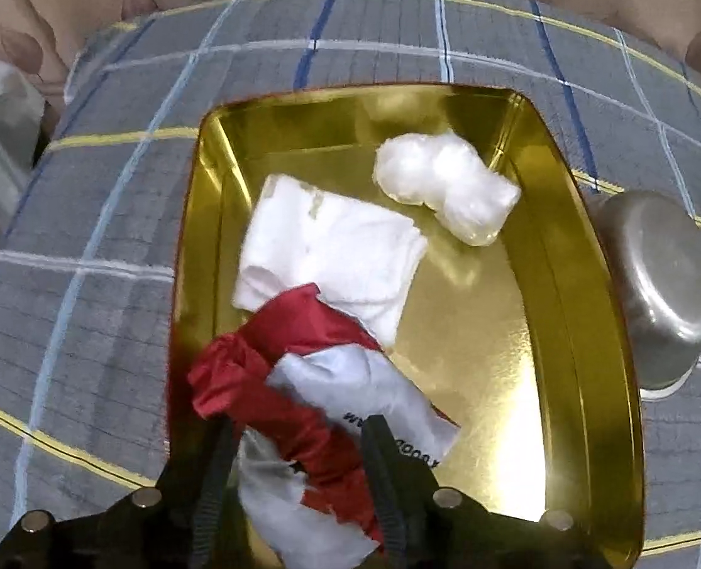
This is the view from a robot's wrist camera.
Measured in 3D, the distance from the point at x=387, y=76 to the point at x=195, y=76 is 152 mm.
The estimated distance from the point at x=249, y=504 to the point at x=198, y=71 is 310 mm.
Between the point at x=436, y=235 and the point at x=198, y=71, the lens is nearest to the point at x=436, y=235.
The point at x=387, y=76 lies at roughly 251 mm from the camera.
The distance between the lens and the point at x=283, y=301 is 139 mm.
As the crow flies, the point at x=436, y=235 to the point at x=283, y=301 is 95 mm.
